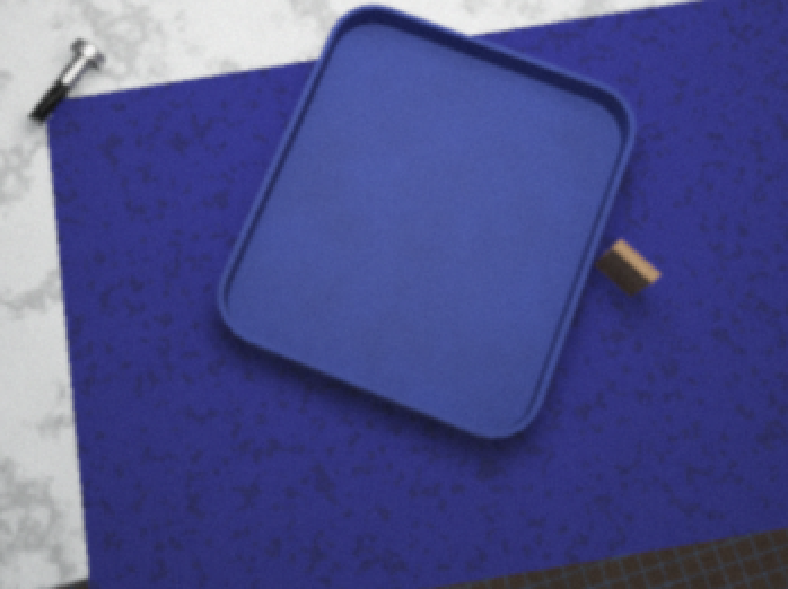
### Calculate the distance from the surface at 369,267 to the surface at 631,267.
~19.6 centimeters

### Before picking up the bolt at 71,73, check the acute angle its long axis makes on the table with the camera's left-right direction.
~56°

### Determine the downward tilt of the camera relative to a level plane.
~80°

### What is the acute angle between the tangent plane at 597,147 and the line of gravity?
~90°

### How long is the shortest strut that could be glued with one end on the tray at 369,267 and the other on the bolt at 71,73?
~16.2 centimeters

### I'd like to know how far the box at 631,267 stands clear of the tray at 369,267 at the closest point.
~0.7 centimeters

